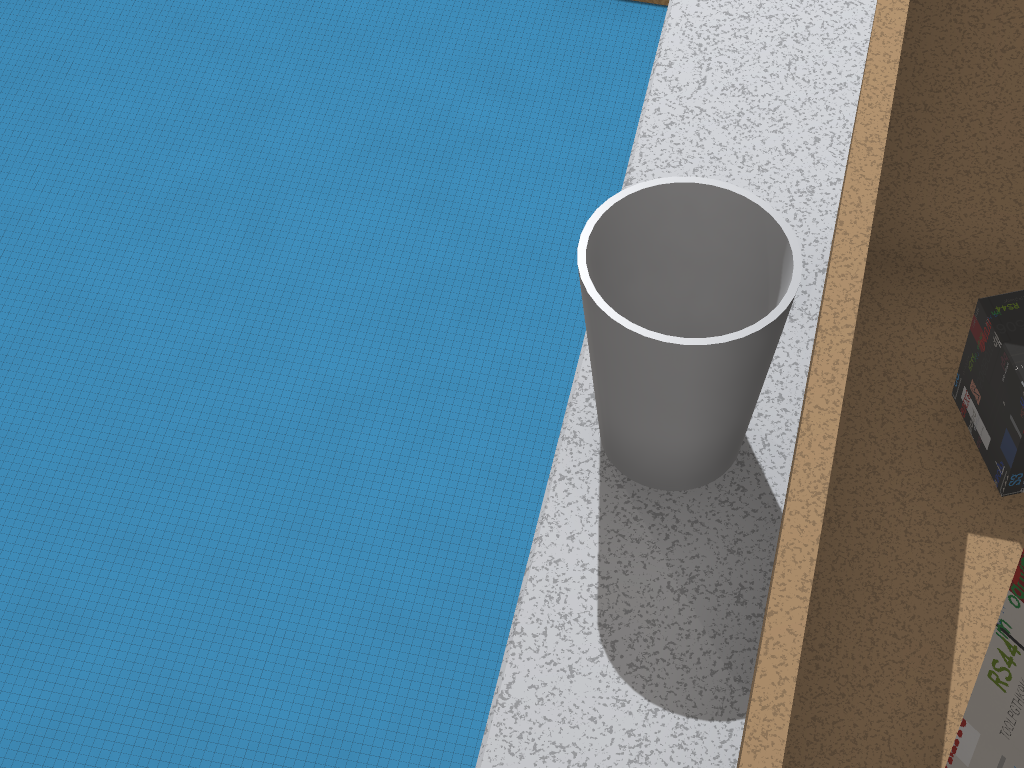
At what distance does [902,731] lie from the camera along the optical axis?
71.2cm

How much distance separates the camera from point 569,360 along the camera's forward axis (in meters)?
1.991

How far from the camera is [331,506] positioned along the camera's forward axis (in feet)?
6.185

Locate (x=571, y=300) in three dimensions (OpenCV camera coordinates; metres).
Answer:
(0.059, -0.082, 2.037)

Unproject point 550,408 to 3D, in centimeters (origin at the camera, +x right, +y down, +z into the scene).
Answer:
(3.6, 2.3, 195.5)

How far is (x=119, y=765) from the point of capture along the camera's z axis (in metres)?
1.723

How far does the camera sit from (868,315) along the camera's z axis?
0.826 metres

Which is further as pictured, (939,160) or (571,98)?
(571,98)

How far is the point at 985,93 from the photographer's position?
0.759 metres

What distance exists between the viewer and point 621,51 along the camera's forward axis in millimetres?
2257

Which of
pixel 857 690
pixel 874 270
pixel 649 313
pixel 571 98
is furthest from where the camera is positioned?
pixel 571 98

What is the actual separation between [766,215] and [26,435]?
132.6 cm

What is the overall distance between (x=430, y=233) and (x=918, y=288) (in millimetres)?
1285

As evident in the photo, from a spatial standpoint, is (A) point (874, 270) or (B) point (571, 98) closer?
(A) point (874, 270)

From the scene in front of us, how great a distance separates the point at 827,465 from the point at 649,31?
1.751 meters

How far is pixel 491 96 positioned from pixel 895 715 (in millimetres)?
1564

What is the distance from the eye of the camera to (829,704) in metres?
0.718

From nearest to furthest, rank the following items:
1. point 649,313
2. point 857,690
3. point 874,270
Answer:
point 857,690 < point 649,313 < point 874,270

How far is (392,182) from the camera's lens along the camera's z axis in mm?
2135

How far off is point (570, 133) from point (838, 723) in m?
1.515

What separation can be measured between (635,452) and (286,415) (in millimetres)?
1216

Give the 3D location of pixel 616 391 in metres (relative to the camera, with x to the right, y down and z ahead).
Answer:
(0.037, 0.003, 0.735)
